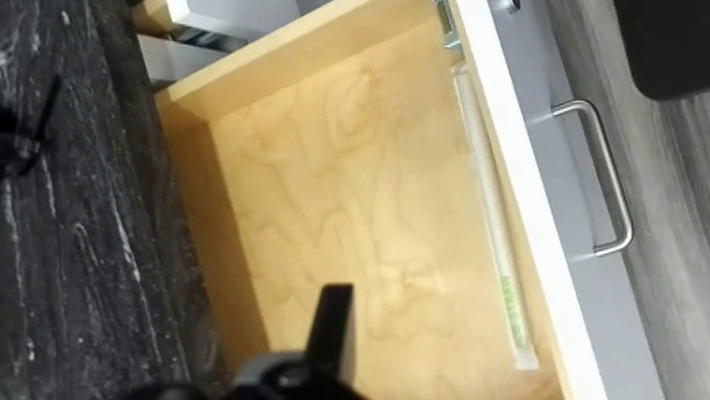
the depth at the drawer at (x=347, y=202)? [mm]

597 mm.

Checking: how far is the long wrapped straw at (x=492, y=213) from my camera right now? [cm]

51.5 cm.

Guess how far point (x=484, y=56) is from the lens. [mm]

422 mm.

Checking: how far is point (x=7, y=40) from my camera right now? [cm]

58.1 cm.

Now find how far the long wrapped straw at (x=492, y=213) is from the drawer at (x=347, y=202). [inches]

5.4 in.

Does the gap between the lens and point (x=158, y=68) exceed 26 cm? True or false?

True.

